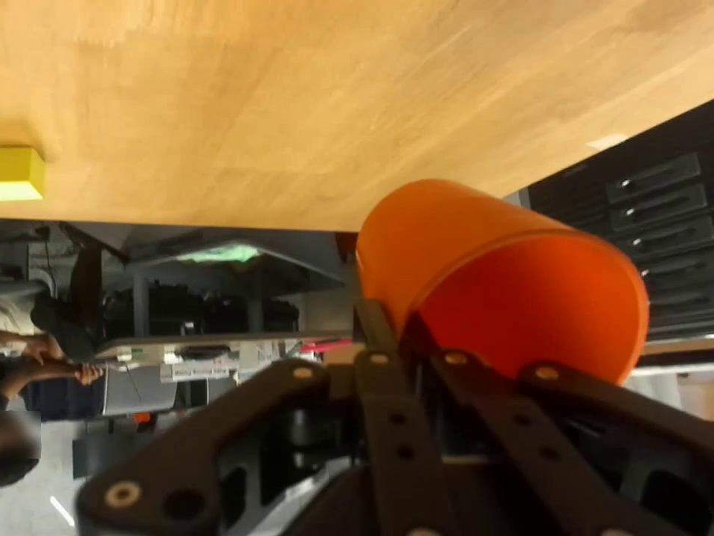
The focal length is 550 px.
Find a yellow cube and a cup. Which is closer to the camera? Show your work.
Yellow cube: at (9, 173), depth ≈ 35.1 cm
Cup: at (474, 231), depth ≈ 14.8 cm
Comparison: 14.8 < 35.1
Closer to the camera: cup
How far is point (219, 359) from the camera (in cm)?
238.3
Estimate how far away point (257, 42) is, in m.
0.273
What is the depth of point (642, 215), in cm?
128.5
